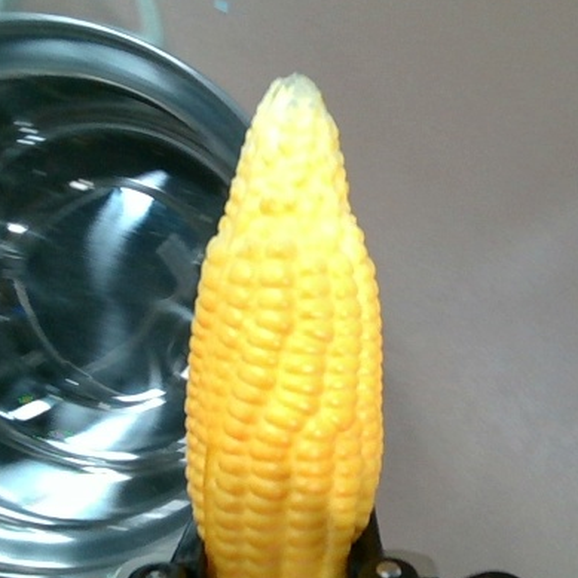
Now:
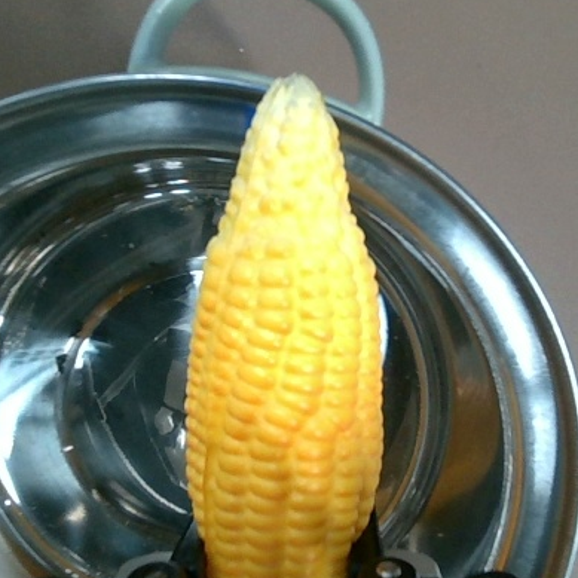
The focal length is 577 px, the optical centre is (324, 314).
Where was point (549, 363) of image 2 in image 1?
hidden
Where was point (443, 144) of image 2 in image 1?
hidden
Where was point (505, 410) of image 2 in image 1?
hidden
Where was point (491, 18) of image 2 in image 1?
out of view
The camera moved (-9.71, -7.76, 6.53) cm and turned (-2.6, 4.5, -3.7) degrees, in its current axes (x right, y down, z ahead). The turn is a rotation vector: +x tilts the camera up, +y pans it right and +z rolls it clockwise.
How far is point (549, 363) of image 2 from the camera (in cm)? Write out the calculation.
Match in image 1: hidden, so can't triangulate
Depth by eye ≈ 15.2 cm
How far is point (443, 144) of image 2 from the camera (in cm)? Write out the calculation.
Match in image 1: hidden, so can't triangulate
Depth by eye ≈ 28.6 cm
